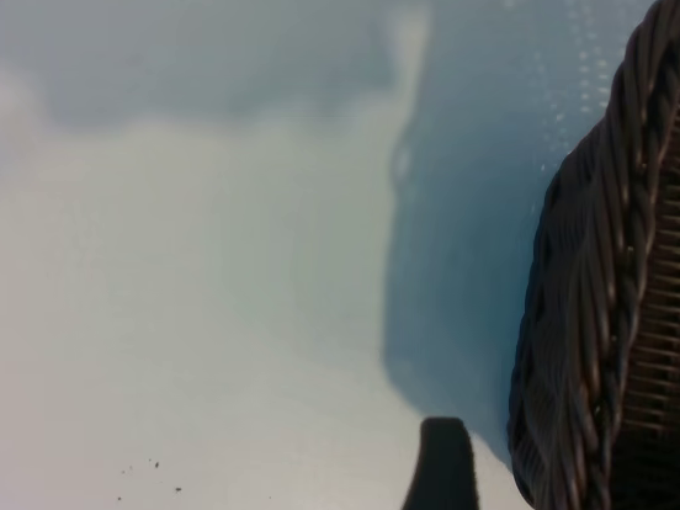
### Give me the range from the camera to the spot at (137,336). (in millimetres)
252 mm.

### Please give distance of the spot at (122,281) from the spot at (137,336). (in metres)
0.022 m.

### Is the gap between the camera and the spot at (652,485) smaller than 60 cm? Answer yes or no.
Yes.

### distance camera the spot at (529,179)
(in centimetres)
28.4 cm.

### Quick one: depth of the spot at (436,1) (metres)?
0.275 m.

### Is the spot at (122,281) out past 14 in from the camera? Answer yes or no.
No.

